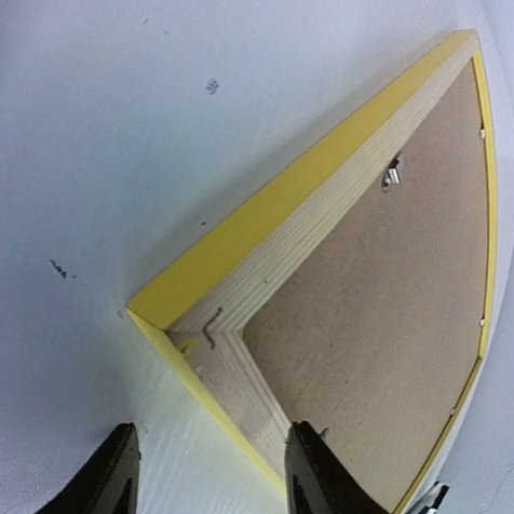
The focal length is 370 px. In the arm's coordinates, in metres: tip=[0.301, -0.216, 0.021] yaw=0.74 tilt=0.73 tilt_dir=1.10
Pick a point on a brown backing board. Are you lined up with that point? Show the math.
Brown backing board: at (362, 345)
Where the gripper would land, going straight down: (178, 414)
Offset right in the picture ≈ 0.092 m
Offset up in the picture ≈ -0.001 m
Picture right, in the arm's axes = (cos(yaw), sin(yaw)) = (cos(0.74), sin(0.74)) = (0.738, 0.674)
Picture up, in the arm's axes = (-sin(yaw), cos(yaw)) = (-0.674, 0.738)
Move = offset right · picture right + offset up · picture up = 0.092 · (0.738, 0.674) + (-0.001) · (-0.674, 0.738) = (0.069, 0.061) m
New position = tip + move = (0.301, -0.216) + (0.069, 0.061) = (0.370, -0.155) m
Distance to move = √(0.069² + 0.061²) = 0.092 m
Lined up (within 0.02 m)? 0.092 ≥ 0.02, so no
